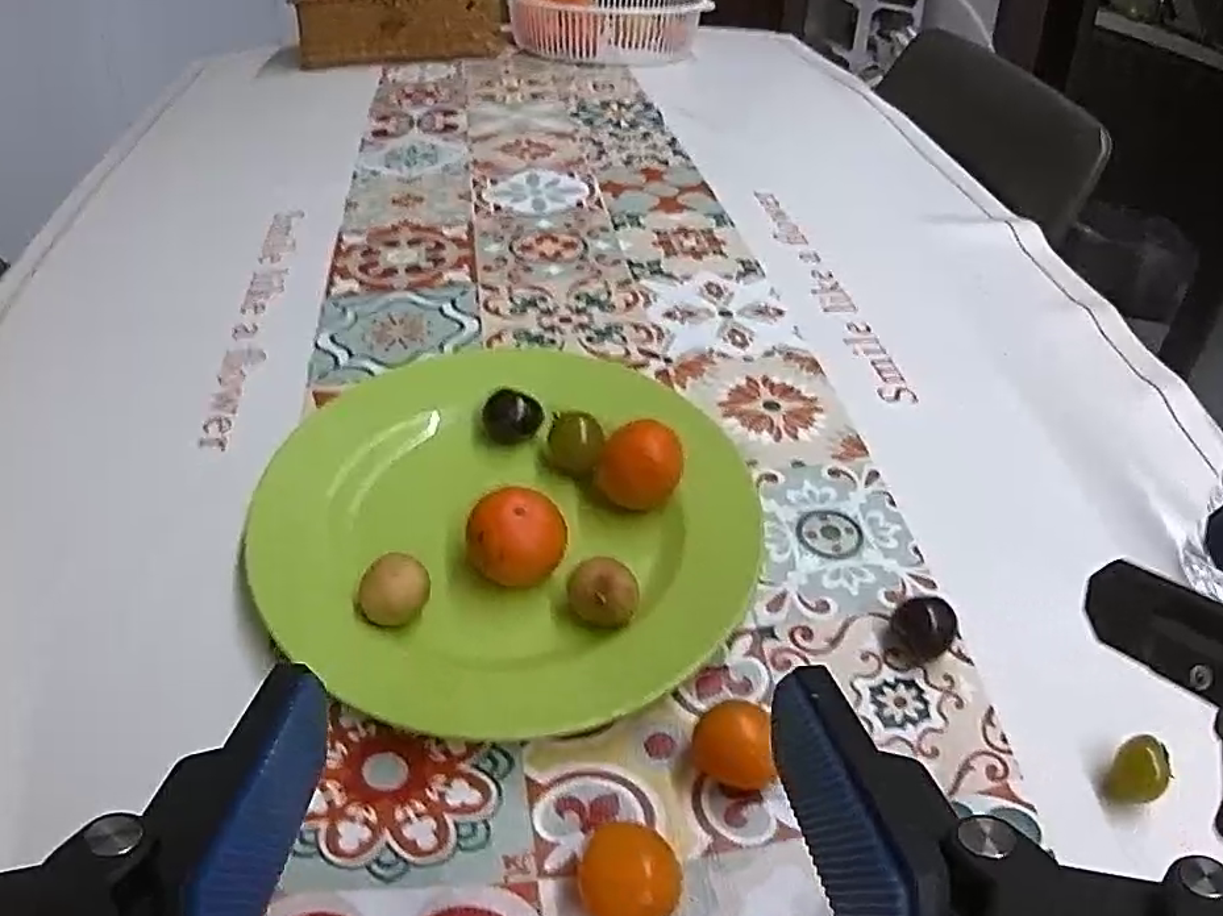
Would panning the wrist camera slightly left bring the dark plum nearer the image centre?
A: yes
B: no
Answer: B: no
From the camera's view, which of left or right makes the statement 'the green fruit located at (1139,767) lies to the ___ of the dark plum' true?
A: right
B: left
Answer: A: right
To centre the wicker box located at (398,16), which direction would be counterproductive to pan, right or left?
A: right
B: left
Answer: A: right
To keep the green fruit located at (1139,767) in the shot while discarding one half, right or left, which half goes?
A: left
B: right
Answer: A: left
